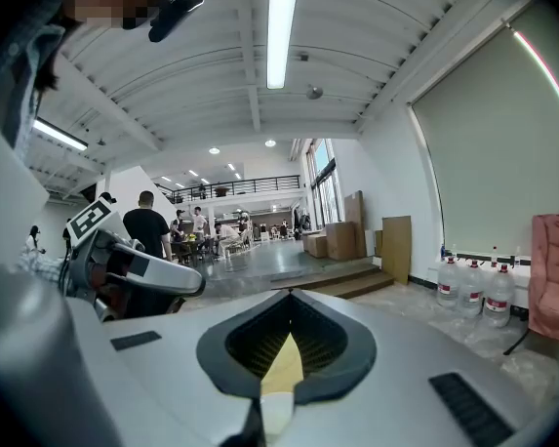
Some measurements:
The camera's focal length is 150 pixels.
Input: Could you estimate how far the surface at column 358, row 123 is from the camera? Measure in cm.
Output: 194.9 centimetres
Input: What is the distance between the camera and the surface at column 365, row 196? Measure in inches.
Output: 90.4 inches
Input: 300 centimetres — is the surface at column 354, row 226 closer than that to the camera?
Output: yes
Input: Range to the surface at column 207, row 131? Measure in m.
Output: 1.962 metres
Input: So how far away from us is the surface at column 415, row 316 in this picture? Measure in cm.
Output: 86.9 centimetres
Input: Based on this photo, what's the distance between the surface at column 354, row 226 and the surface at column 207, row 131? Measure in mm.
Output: 2874 millimetres
